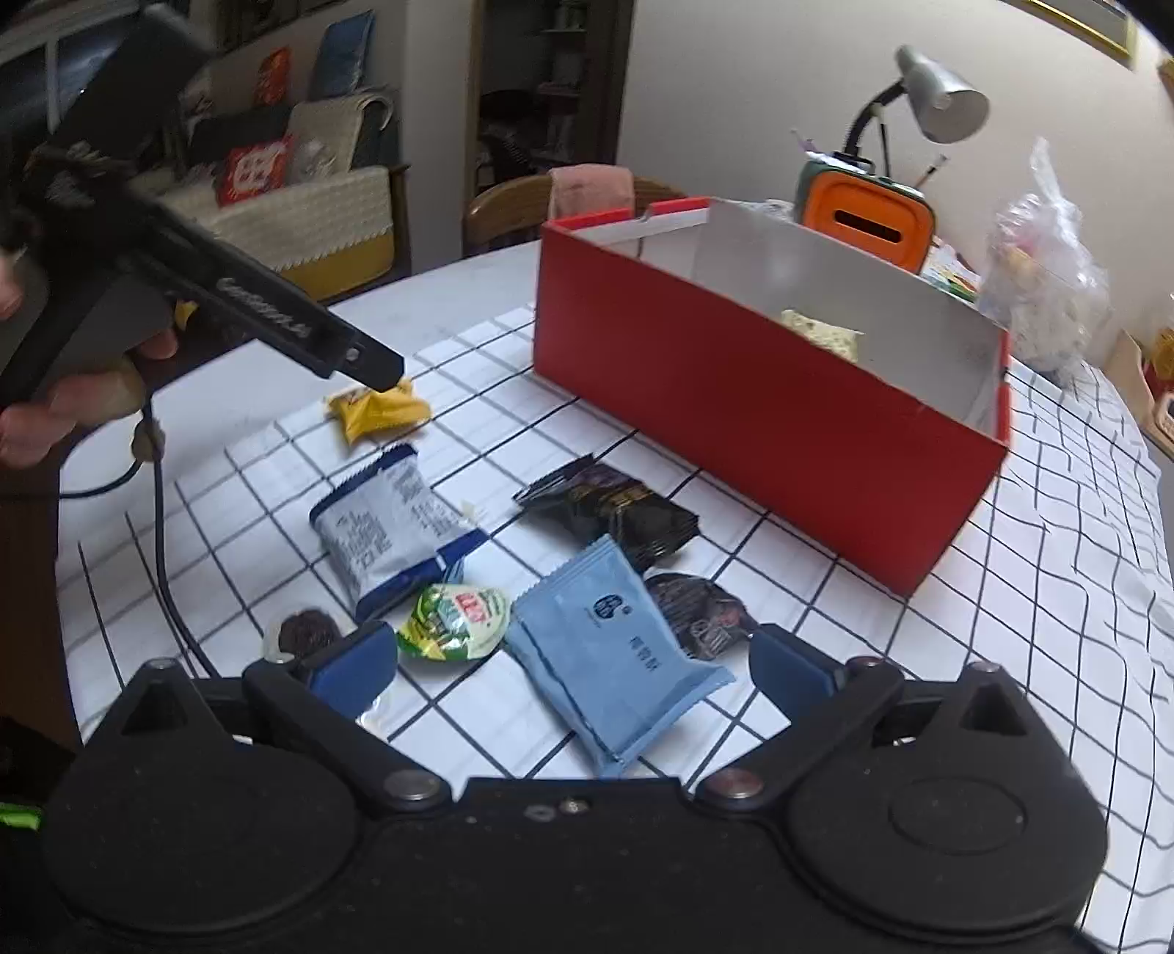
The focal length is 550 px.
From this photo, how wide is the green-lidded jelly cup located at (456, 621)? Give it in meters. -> 0.041
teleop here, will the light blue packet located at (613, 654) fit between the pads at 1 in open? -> No.
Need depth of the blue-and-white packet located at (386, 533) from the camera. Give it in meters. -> 0.227
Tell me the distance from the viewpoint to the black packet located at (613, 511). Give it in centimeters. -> 23.8
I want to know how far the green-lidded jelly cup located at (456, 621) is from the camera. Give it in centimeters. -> 20.9
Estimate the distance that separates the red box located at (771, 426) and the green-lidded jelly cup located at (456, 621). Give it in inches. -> 6.9
